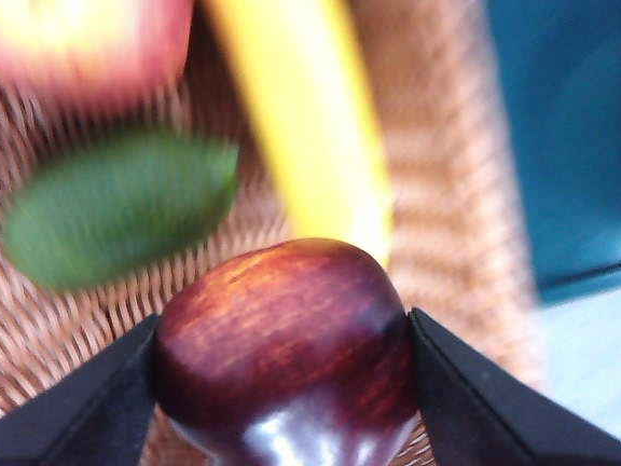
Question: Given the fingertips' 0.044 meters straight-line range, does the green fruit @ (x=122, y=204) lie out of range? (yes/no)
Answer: yes

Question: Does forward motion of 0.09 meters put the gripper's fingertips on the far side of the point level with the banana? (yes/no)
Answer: yes

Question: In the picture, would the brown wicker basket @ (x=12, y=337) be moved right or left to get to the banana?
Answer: right

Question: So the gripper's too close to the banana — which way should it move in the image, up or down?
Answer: down

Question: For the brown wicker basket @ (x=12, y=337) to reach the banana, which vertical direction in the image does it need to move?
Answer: up

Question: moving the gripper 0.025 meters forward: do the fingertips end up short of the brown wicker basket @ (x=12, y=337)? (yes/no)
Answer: yes

